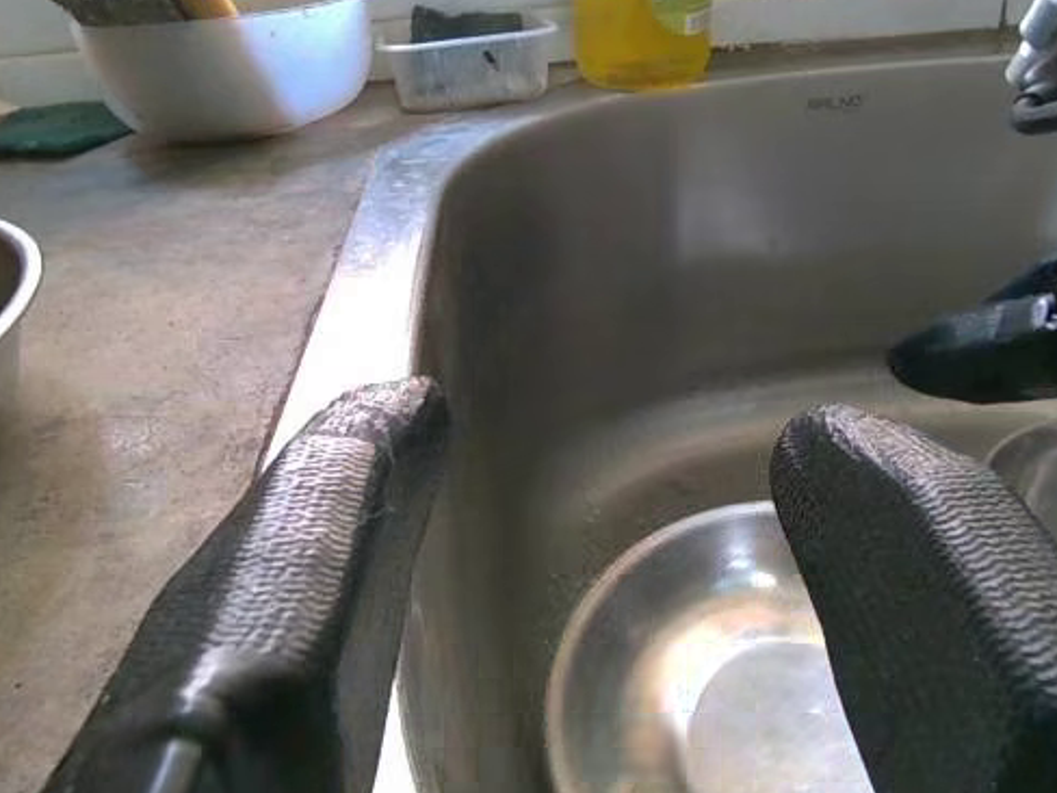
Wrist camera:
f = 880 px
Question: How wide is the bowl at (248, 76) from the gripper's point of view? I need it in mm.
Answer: 53

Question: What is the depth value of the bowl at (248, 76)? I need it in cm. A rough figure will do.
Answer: 38

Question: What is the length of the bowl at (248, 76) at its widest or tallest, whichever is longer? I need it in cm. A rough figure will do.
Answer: 12

